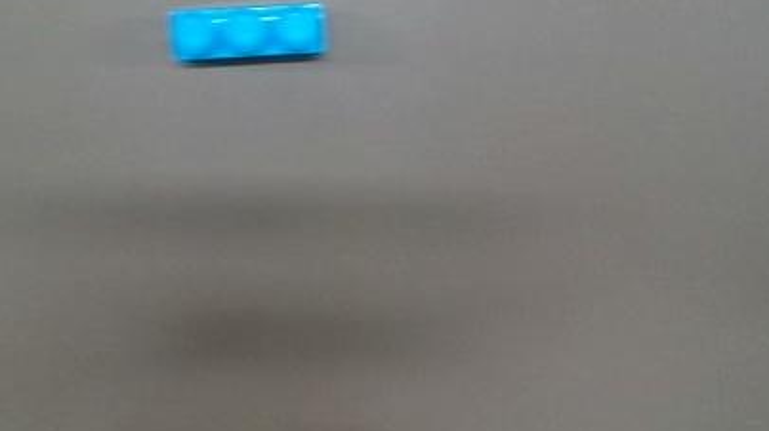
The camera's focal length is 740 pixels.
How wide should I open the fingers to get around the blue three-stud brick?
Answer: Around 0.031 meters.
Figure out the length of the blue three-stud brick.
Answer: Around 0.096 meters.
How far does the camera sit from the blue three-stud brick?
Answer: Around 0.463 meters.
